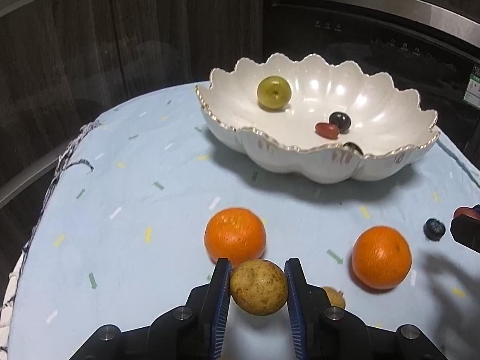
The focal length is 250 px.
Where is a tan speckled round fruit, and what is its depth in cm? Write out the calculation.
Location: (259, 287)
Opposite edges: (255, 259), (261, 316)
Span in pixels = √((261 - 255)² + (316 - 259)²) = 57 px
Actual span ≈ 2.5 cm
Distance = focal length · actual span / span in pixels = 250 · 2.5 / 57 = 11.0 cm
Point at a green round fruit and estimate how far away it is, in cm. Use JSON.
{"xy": [274, 92], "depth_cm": 32.0}
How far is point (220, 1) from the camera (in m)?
0.493
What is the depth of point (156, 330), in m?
0.065
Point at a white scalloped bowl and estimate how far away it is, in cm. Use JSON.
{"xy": [385, 164], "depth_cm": 18.9}
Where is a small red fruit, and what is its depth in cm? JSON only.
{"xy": [327, 130], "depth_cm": 28.8}
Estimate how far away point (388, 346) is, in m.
0.062
